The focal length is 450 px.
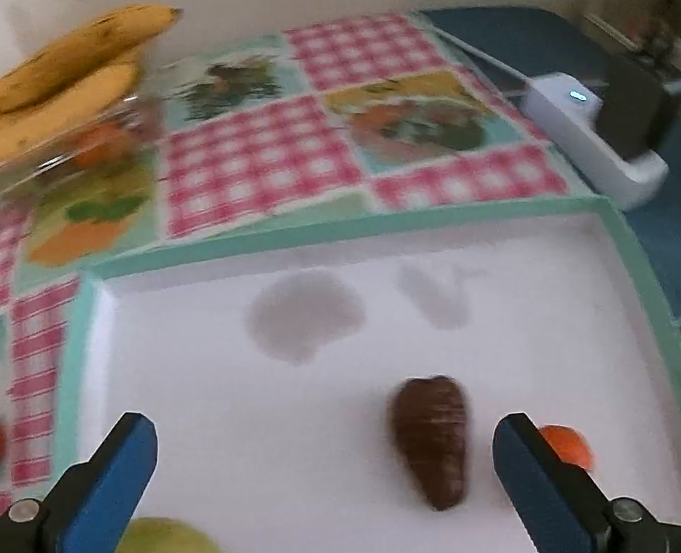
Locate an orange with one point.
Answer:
(566, 445)

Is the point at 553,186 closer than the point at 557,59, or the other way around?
the point at 553,186

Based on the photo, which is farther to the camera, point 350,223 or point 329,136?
point 329,136

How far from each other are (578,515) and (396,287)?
0.170 meters

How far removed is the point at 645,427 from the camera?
0.583 feet

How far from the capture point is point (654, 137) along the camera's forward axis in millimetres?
227

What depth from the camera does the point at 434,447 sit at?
0.161 metres

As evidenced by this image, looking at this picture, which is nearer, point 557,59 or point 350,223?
point 350,223

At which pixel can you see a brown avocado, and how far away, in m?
[430, 445], 0.161 m

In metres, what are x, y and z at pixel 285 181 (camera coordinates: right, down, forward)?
(-0.034, -0.060, 0.274)

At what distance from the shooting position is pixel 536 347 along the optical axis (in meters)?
0.207

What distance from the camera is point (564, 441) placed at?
0.158m

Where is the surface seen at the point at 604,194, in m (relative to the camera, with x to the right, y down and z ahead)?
(0.183, -0.059, 0.267)

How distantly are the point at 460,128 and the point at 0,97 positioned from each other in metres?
0.357

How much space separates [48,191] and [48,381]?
0.173m

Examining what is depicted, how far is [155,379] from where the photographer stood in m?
0.210

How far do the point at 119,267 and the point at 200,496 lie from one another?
12.6 centimetres

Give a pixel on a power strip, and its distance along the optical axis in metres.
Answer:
(592, 128), 0.260 metres

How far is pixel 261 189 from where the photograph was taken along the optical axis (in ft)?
0.891

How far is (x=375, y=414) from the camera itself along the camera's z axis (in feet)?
0.640
